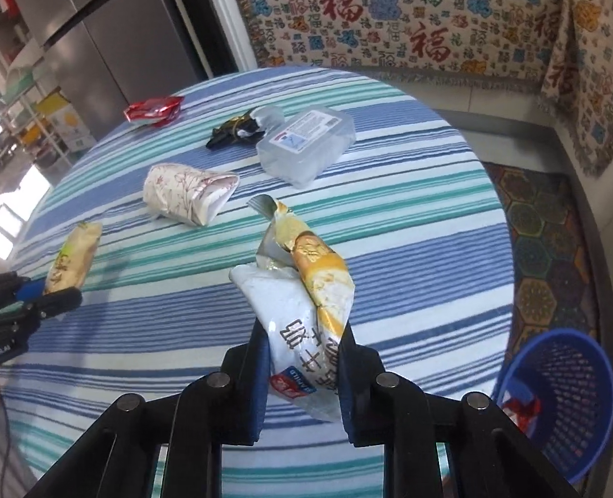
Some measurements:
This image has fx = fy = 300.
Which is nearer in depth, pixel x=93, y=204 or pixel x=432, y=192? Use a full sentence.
Checking pixel x=93, y=204 against pixel x=432, y=192, the one with less depth is pixel x=432, y=192.
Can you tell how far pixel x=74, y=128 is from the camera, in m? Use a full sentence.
From where the picture was taken, pixel x=74, y=128 is about 1.213 meters away.
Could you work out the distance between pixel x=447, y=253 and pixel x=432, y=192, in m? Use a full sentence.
The vector from pixel x=447, y=253 to pixel x=432, y=192 has a length of 0.061 meters.
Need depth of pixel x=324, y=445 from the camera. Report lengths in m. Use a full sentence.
In camera coordinates, pixel x=324, y=445 has a depth of 0.147 meters.
